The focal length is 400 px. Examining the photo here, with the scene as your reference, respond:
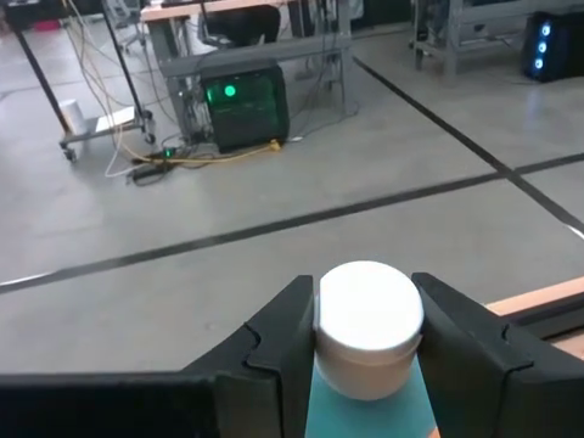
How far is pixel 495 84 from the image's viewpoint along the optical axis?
2937 mm

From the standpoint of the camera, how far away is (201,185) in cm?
233.2

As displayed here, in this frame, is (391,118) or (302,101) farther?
(302,101)

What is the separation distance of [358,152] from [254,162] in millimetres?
636

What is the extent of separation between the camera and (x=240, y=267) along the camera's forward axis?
5.560 feet

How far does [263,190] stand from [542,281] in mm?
1401

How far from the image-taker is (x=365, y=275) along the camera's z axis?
0.319ft

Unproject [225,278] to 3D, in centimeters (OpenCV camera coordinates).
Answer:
(-26.9, 24.4, 166.0)

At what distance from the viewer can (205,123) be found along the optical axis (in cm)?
272.8

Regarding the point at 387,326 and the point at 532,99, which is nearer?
the point at 387,326

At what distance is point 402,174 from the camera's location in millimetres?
2096

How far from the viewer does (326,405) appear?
0.327 feet

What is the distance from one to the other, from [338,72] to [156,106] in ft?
4.910

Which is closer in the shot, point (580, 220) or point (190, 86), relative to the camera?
point (580, 220)

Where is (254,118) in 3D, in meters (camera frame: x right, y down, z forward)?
(-0.231, -0.642, 2.562)

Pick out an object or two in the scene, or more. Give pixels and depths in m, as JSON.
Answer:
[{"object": "teal paint bottle", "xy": [364, 331], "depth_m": 0.085}]

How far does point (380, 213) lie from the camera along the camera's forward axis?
72.57 inches

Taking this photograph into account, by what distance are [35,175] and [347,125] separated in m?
2.092
